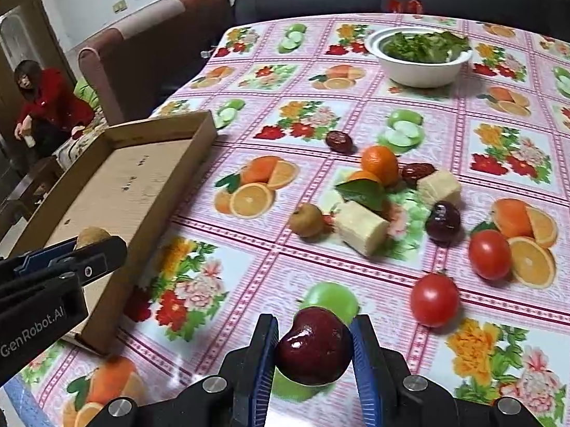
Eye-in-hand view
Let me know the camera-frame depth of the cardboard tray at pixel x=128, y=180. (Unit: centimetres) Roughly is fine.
That's 35 centimetres.
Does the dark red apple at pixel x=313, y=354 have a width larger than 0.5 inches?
Yes.
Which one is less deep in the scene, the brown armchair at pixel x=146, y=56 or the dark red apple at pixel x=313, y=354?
Looks like the dark red apple.
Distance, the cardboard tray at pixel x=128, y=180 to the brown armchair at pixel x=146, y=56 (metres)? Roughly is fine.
I get 1.27 metres.
